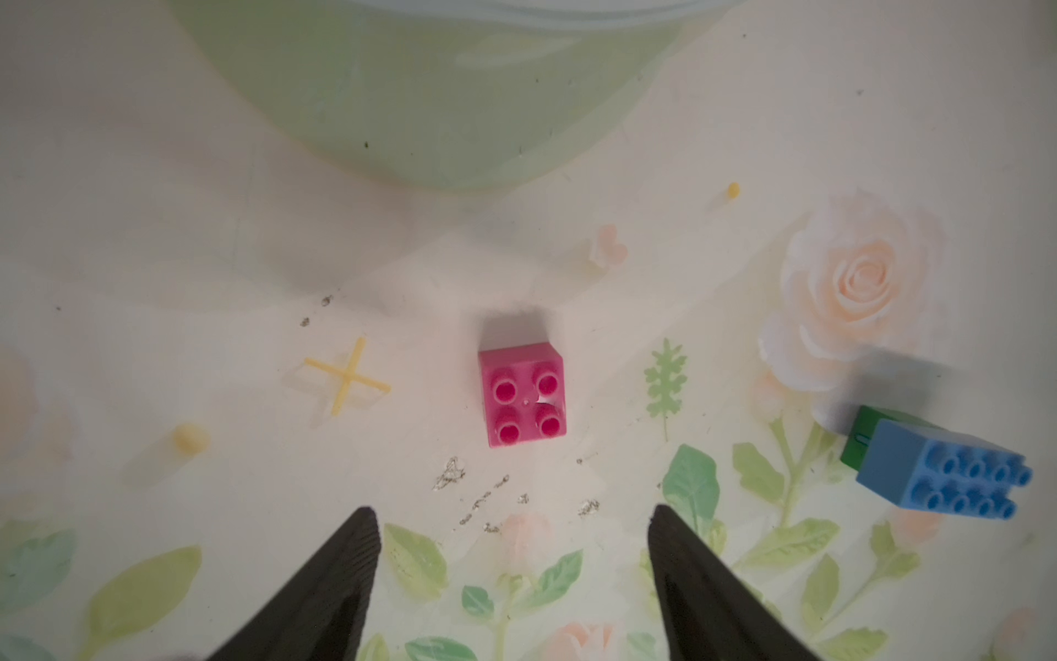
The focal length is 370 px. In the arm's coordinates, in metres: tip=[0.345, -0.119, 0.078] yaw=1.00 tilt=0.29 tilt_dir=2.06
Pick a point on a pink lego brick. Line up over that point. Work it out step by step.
Pink lego brick: pixel (524, 394)
Where the gripper would land: (499, 433)
Gap right in the image ≈ 0.010 m
Gap up in the image ≈ 0.012 m
Image right, in the arm's axes = (cos(yaw), sin(yaw)) = (cos(1.00), sin(1.00)) = (0.540, 0.841)
Image up, in the arm's axes = (-sin(yaw), cos(yaw)) = (-0.841, 0.540)
Move = gap right · image right + gap up · image up = 0.010 · (0.540, 0.841) + 0.012 · (-0.841, 0.540) = (-0.005, 0.015) m
New position = tip + move = (0.345, -0.119) + (-0.005, 0.015) = (0.340, -0.104) m
Distance to move = √((-0.005)² + 0.015²) = 0.016 m
Lined up before moving (within 0.02 m)? 0.016 < 0.02, so yes
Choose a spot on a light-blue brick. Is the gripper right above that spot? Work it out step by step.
Light-blue brick: pixel (938, 470)
Where the gripper would land: (499, 433)
Gap right in the image ≈ 0.188 m
Gap up in the image ≈ -0.025 m
Image right, in the arm's axes = (cos(yaw), sin(yaw)) = (cos(1.00), sin(1.00)) = (0.540, 0.841)
Image up, in the arm's axes = (-sin(yaw), cos(yaw)) = (-0.841, 0.540)
Move = gap right · image right + gap up · image up = 0.188 · (0.540, 0.841) + (-0.025) · (-0.841, 0.540) = (0.123, 0.145) m
New position = tip + move = (0.345, -0.119) + (0.123, 0.145) = (0.468, 0.026) m
Distance to move = √(0.123² + 0.145²) = 0.190 m
Lined up (within 0.02 m)? 0.190 ≥ 0.02, so no
